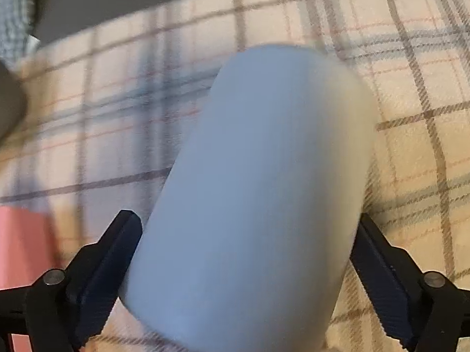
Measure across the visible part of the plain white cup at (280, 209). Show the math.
Physical span ≈ 6.3 cm
Opposite edges: (169, 173), (354, 234)
Span in the image = sqrt((354 - 169)^2 + (234 - 173)^2) = 195 px
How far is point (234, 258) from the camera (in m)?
0.08
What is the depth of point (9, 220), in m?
0.12
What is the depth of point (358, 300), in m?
0.13
